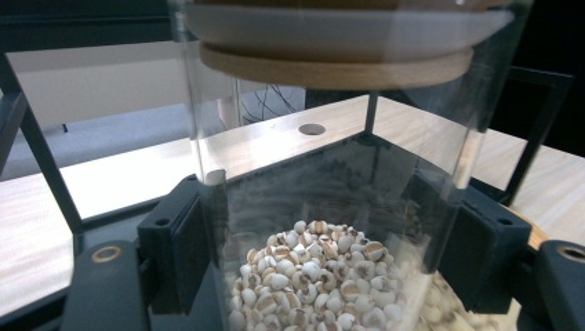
Would you say the jar @ (324, 207) sits under 4 cm away from the camera? -> no
Work out how far the surface at (294, 232) is from the jar @ (324, 207). Answer in centimetres. Digits only. -> 0.9
How far apart, point to point, are the surface at (84, 206) and the surface at (315, 277) in centimetres? Digits only. -> 36.5
